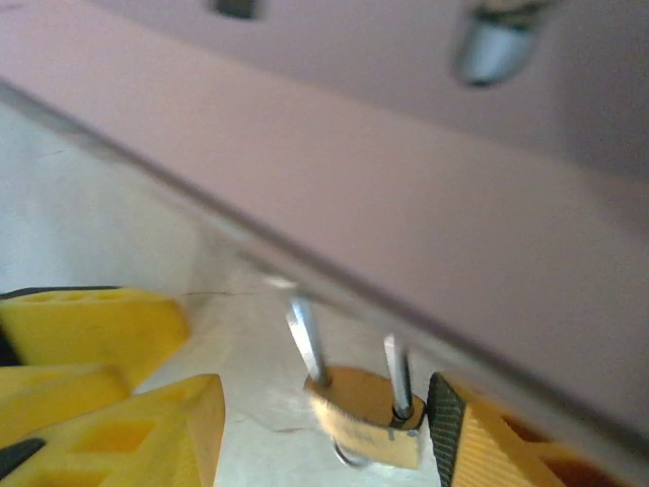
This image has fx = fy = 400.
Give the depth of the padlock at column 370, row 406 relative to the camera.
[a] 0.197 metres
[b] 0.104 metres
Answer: [b]
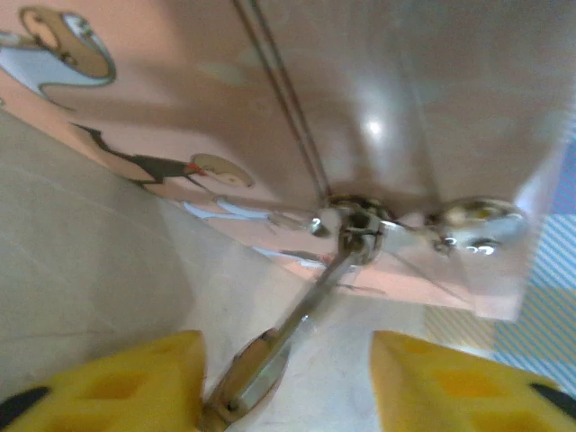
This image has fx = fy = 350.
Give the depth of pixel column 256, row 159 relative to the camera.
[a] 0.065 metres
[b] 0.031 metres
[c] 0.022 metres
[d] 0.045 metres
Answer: [a]
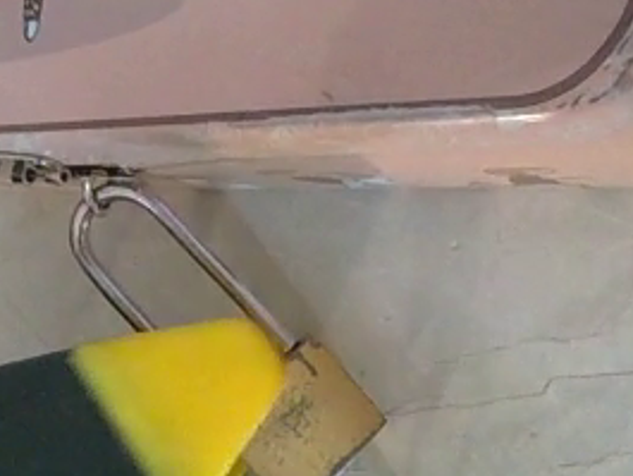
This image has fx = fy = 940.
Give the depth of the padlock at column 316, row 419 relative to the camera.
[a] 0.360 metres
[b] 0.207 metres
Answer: [b]
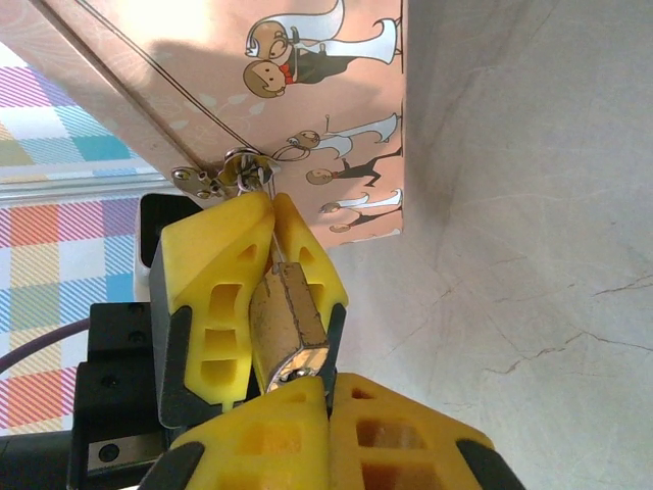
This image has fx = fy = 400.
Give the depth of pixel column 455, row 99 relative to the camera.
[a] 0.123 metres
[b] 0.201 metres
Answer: [b]
